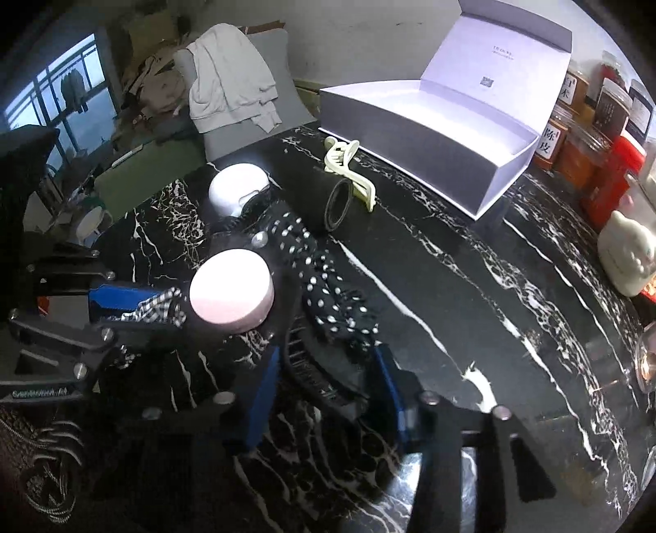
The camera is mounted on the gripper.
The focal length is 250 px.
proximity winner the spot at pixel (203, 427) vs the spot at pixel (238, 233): spot at pixel (203, 427)
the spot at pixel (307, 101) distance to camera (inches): 34.0
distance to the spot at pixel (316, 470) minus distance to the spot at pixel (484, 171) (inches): -2.2
